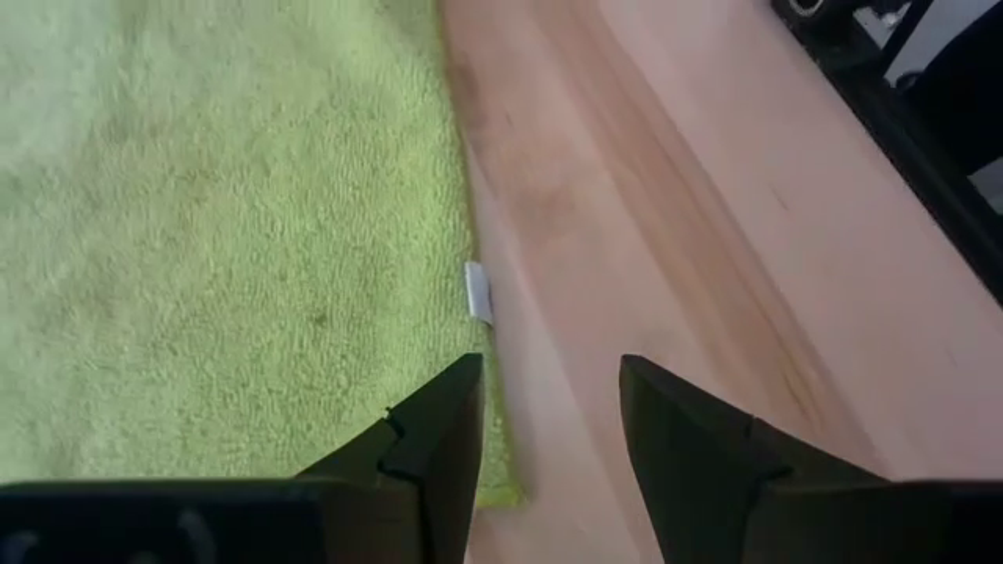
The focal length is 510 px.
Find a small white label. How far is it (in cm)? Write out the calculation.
Location: (480, 293)
Edge pixels: (474, 260), (482, 322)
Size in the image = √((482 − 474)² + (322 − 260)²) = 63 px
Actual size ≈ 2.2 cm
Distance from the camera = focal length × actual size / size in the image = 510 × 2.2 / 63 = 17.8 cm
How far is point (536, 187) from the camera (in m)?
0.185
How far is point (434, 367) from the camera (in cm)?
16.3
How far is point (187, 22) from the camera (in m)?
0.221
